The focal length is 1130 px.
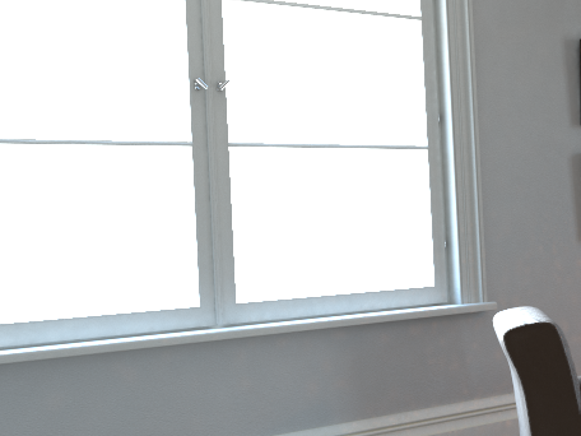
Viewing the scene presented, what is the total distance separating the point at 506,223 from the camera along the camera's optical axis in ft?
16.4

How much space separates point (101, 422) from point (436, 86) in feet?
6.62

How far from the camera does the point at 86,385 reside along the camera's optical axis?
3.92 metres

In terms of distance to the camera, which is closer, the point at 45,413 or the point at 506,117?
the point at 45,413

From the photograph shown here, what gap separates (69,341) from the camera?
3.96 meters

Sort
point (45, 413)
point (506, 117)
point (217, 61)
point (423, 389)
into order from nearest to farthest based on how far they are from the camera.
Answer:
point (45, 413) < point (217, 61) < point (423, 389) < point (506, 117)

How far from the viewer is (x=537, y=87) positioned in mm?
5152

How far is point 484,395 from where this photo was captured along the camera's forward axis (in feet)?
16.1

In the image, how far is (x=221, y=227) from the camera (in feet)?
14.0

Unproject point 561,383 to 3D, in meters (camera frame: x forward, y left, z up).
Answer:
(3.45, -0.84, -0.51)

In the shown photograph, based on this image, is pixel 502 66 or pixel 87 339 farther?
pixel 502 66

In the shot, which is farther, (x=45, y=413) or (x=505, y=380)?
(x=505, y=380)

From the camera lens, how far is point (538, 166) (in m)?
5.13

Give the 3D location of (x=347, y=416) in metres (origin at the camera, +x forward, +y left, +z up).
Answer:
(4.49, -0.23, -0.79)

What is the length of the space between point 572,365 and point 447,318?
1.33 m

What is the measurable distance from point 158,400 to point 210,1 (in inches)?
58.2

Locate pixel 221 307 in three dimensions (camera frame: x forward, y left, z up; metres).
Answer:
(4.24, 0.25, -0.33)

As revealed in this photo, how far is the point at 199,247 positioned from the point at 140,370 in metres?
0.50

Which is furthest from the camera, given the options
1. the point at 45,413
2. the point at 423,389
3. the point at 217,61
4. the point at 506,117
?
the point at 506,117

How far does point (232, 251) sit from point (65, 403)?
32.6 inches

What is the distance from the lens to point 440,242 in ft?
15.9

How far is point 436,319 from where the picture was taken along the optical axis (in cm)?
476

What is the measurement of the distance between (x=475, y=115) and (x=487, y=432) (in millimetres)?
1382
